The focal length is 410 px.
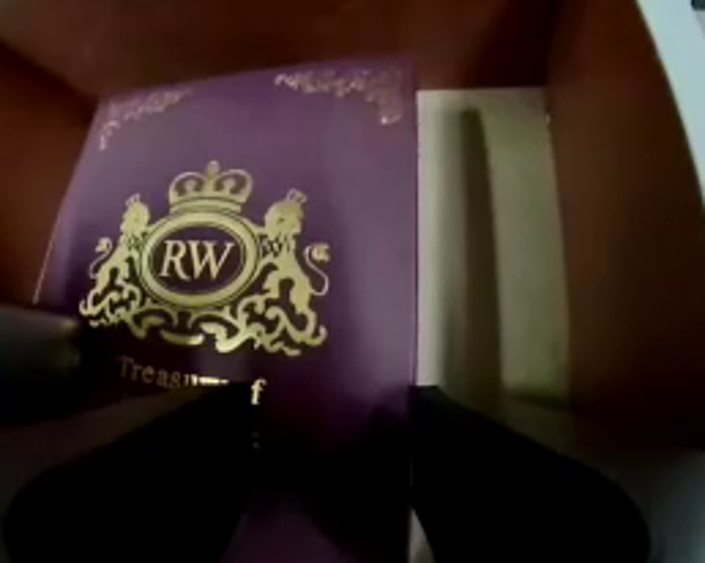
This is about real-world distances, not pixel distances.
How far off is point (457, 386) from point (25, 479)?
0.417ft

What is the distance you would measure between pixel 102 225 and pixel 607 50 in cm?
18.3

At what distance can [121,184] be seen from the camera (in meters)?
0.146

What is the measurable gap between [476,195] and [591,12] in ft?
0.257

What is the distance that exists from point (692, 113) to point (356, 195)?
87 mm

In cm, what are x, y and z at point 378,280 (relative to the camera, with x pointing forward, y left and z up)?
(11.8, -0.7, 0.0)

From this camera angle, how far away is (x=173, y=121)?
0.456ft

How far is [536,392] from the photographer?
14.0 cm

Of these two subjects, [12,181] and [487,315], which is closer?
[487,315]

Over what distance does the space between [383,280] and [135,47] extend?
149 mm

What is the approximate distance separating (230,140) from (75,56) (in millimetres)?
112

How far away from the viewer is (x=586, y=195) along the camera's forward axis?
117 mm

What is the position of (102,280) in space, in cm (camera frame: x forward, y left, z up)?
(14.4, 9.4, -0.3)

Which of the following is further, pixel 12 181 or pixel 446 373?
pixel 12 181

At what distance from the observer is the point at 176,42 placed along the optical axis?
0.147 meters

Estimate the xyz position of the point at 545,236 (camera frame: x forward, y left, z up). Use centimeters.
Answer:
(14.6, -7.1, 1.5)

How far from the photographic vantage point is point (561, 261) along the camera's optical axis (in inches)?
5.64

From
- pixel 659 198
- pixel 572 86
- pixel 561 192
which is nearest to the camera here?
pixel 659 198

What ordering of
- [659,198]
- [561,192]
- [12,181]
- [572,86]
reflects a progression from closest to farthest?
[659,198] → [572,86] → [561,192] → [12,181]

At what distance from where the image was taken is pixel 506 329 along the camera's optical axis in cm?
14.5

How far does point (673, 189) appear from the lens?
0.065 meters

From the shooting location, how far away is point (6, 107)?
0.162 meters

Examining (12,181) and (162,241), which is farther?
(12,181)
